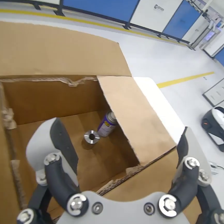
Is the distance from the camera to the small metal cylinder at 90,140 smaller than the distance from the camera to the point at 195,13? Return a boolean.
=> true
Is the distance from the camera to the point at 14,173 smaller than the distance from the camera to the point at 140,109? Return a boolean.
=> true
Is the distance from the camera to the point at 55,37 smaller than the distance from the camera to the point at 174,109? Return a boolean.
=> true
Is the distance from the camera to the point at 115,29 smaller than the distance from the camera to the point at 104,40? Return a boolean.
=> false
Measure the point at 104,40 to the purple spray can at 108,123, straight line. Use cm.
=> approx. 23.4 centimeters
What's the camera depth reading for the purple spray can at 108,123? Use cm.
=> approx. 34.3 centimeters
